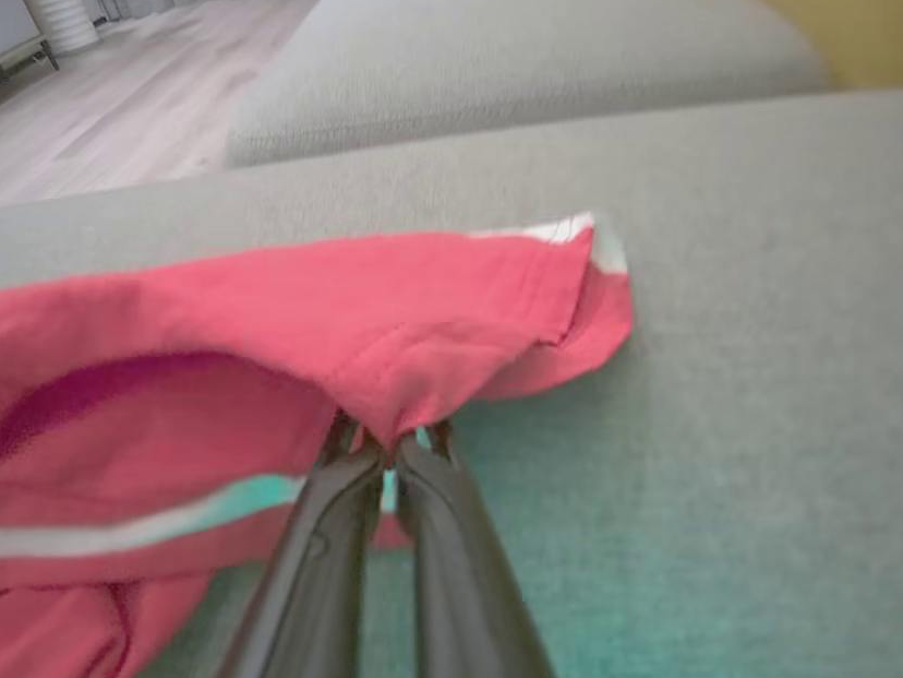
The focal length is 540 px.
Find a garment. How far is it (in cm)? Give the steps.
Pixel: (12, 485)
Opposite edges: (125, 273), (179, 623)
Size in pixels = sqrt((179 - 125)**2 + (623 - 273)**2) = 354 px
Real size ~ 9.1 cm
Distance from the camera = focal length * real size / size in pixels = 540 * 9.1 / 354 = 13.9 cm
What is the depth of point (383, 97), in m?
0.490
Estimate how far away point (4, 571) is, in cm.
12.3
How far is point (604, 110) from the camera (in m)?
0.466
